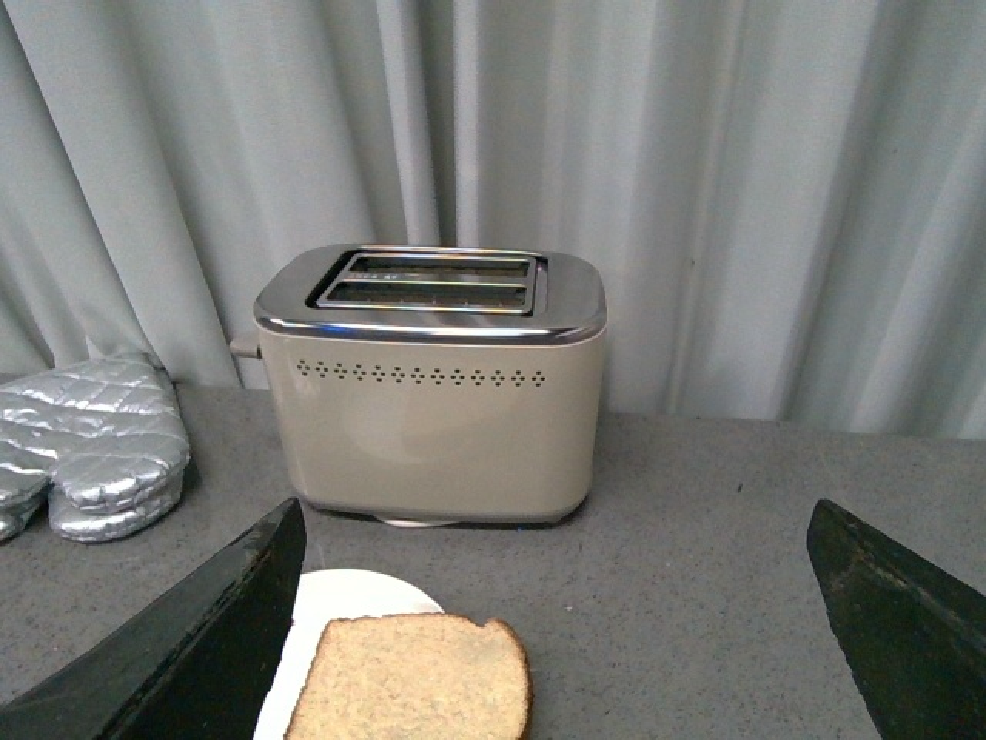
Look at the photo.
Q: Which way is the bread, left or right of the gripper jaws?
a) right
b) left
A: b
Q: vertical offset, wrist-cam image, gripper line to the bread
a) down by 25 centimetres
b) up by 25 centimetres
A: a
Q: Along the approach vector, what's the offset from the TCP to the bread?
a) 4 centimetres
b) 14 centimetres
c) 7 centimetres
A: b
